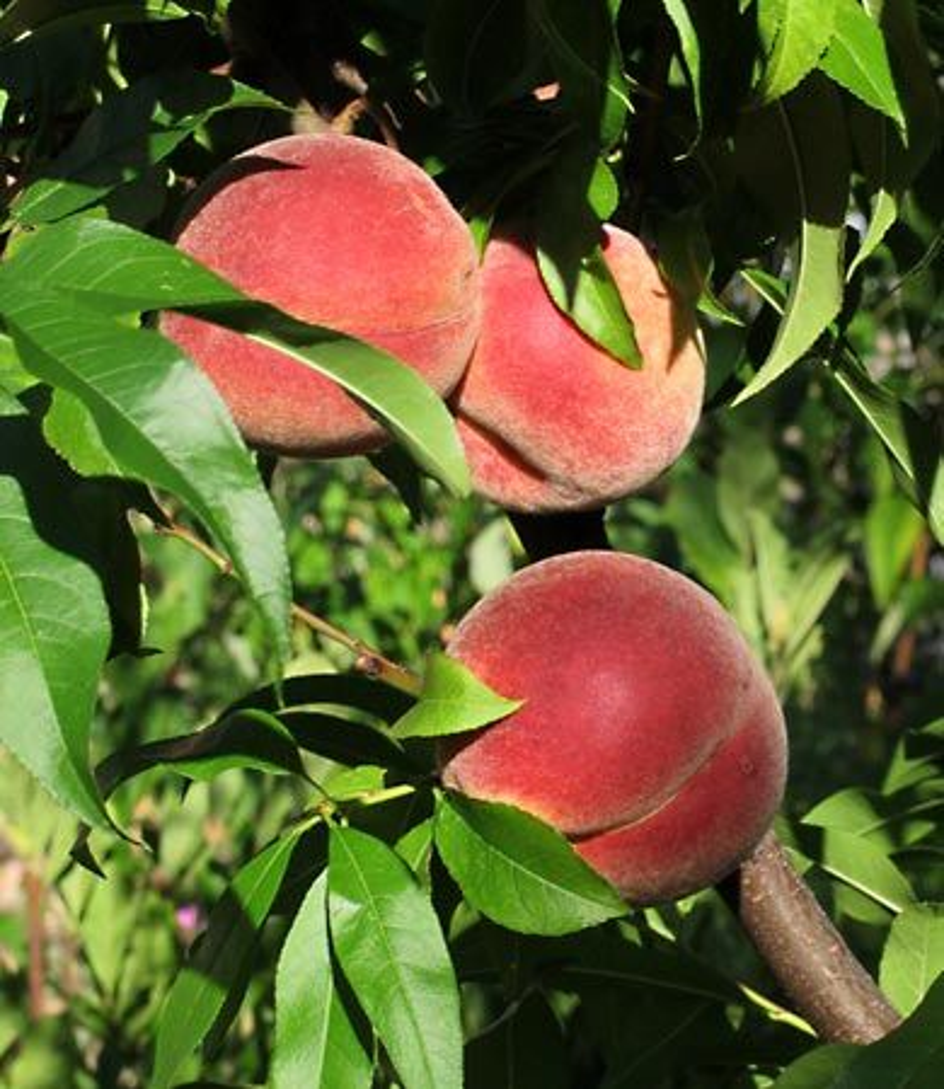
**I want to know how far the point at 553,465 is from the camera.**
Approximately 0.647m.

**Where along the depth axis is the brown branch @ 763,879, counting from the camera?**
0.691m, roughly.

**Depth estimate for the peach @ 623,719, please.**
0.621m from the camera.

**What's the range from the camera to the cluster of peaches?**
0.642m from the camera.

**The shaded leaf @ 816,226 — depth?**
Its depth is about 0.628m.

